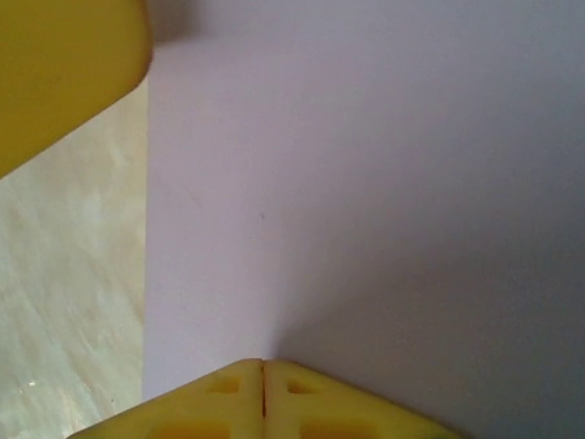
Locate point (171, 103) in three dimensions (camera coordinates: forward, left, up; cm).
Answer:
(9.8, 2.4, 2.3)

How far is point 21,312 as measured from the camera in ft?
0.648

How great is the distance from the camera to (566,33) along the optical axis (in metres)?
0.051

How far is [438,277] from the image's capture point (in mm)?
68

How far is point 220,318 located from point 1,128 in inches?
2.20

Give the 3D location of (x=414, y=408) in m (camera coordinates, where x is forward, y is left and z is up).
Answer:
(0.076, -0.017, -0.027)

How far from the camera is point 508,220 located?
60 mm

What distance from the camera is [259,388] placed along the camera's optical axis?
0.261 ft

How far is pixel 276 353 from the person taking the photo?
0.094m

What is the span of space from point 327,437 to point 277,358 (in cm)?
2.2

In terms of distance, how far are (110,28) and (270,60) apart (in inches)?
0.95

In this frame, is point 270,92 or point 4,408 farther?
point 4,408

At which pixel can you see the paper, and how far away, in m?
(430,135), 0.064 m

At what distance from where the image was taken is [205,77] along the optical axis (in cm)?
9.0

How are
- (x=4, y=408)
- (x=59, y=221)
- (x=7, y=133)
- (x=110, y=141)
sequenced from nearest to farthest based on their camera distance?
(x=7, y=133) < (x=110, y=141) < (x=59, y=221) < (x=4, y=408)

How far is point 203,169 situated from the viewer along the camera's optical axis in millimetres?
96

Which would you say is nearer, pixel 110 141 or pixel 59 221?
pixel 110 141
